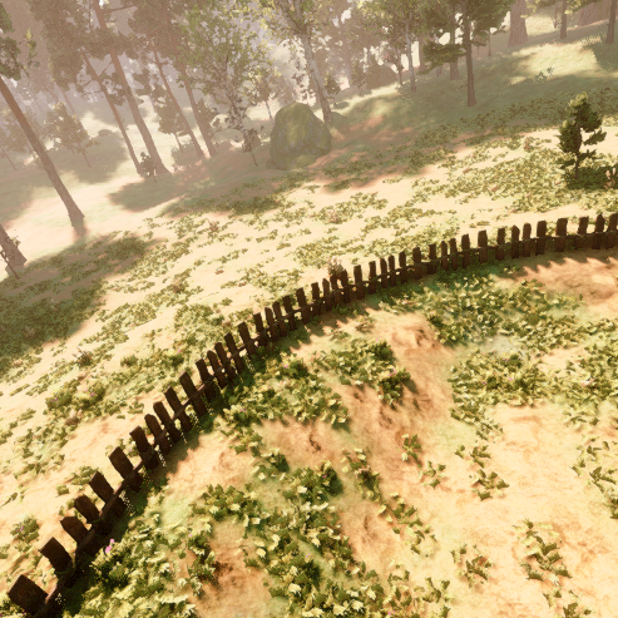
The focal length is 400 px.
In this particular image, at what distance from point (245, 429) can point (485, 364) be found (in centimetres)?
782

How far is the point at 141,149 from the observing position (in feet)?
214

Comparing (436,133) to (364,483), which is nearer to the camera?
(364,483)

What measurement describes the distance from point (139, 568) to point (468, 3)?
38.8 m

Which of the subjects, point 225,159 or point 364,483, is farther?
point 225,159

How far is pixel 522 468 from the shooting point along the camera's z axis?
9.42 metres

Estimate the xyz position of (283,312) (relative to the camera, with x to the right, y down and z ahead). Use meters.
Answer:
(-0.92, 0.18, 14.42)

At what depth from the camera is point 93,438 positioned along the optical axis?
10.1m

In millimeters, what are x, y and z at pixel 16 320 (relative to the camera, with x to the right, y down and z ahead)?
(-17324, 720, 23332)

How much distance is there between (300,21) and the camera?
1536 inches

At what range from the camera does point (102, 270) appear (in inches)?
1077

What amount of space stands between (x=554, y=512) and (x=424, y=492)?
2.68 metres

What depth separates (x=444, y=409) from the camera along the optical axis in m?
11.4

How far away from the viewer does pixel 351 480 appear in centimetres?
954

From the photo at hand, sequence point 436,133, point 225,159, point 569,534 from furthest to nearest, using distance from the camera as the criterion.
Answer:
point 225,159, point 436,133, point 569,534

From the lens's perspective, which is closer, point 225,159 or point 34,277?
point 34,277

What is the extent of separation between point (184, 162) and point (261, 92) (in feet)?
46.8

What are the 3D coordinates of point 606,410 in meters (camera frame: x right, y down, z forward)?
(7.49, 2.59, 10.17)

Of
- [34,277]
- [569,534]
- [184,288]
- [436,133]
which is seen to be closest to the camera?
[569,534]

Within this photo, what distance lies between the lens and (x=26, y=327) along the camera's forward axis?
798 inches

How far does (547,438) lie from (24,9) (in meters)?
91.0

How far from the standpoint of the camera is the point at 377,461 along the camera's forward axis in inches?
395

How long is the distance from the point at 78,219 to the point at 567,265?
4474 cm
